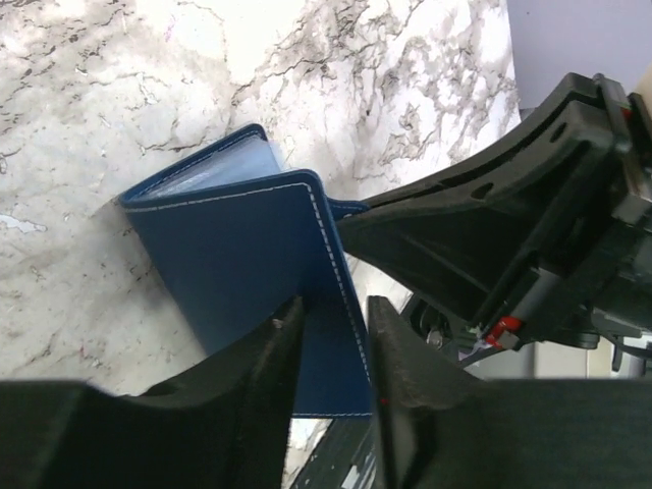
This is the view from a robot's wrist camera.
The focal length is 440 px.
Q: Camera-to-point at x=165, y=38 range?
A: The point at x=165, y=38 sits about 176 millimetres away.
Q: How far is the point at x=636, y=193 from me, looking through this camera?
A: About 119 millimetres.
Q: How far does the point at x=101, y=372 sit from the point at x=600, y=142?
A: I get 186 millimetres.
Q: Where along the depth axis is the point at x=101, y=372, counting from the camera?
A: Estimated at 165 millimetres.
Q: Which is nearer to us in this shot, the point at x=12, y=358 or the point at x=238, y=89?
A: Pretty sure it's the point at x=12, y=358.
